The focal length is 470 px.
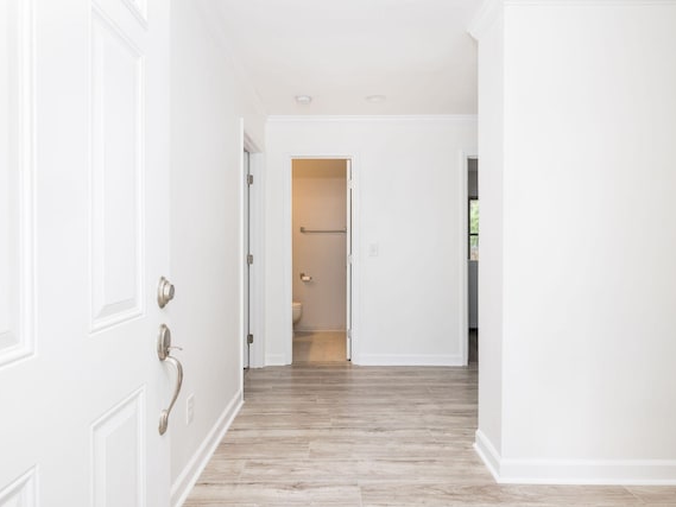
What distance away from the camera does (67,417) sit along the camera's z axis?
0.69 m

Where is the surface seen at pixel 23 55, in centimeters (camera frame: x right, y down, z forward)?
(-40, -25, 59)

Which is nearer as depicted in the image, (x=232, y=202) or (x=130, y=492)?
(x=130, y=492)

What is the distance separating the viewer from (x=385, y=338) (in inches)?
176

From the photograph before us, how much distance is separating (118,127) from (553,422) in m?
2.24

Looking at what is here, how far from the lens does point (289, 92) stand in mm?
3712

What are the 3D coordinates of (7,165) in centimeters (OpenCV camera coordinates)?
(-41, -11, 57)

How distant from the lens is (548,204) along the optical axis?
2233mm

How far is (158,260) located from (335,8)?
6.39 feet

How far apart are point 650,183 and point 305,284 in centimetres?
460

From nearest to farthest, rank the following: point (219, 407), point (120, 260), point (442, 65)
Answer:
1. point (120, 260)
2. point (219, 407)
3. point (442, 65)

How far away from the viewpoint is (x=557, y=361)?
2.24 meters

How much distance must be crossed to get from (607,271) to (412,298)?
2336mm

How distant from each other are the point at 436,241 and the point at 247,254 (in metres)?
1.79

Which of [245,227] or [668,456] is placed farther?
[245,227]

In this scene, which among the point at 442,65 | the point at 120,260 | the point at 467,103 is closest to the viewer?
the point at 120,260

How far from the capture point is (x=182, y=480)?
2.01 m

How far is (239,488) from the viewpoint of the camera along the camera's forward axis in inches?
83.6

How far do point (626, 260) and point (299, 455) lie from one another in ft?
6.23

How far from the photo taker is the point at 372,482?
7.21 ft

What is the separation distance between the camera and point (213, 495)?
2.06 meters

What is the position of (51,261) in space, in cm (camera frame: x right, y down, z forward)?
(-41, 1, 65)

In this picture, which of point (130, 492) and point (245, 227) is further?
point (245, 227)
